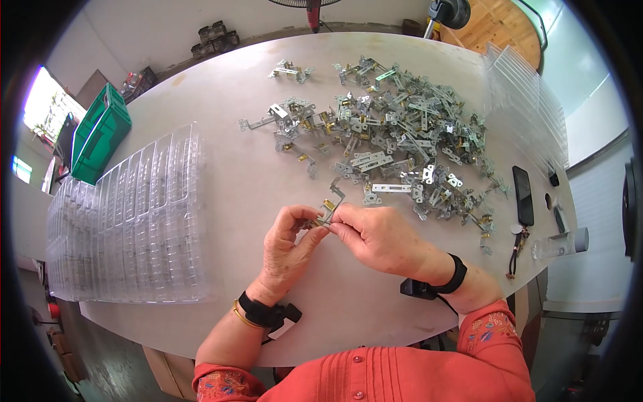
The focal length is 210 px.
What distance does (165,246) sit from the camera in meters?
0.301

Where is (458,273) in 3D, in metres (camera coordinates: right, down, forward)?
(0.191, 0.093, 0.241)

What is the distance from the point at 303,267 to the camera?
288mm

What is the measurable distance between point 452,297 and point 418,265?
0.384 feet

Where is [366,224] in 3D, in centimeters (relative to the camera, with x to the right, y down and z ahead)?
(4.9, 1.9, 24.2)

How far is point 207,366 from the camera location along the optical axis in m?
0.223

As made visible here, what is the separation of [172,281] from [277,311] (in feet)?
0.668

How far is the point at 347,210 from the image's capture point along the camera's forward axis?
26.4 cm

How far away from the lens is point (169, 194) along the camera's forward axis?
1.052ft

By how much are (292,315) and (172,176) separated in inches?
13.73

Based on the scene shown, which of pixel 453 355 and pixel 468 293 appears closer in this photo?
pixel 453 355

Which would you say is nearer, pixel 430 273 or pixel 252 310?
pixel 430 273

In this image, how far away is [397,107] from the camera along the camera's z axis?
14.03 inches

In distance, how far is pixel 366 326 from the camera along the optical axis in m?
0.328

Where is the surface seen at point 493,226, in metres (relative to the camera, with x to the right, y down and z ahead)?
(0.364, 0.039, 0.336)

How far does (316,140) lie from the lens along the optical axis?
0.402 meters

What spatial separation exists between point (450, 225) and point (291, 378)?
392 mm

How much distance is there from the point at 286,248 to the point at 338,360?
0.182 m

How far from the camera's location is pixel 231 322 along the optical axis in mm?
265

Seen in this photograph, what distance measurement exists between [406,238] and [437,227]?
6.84 inches
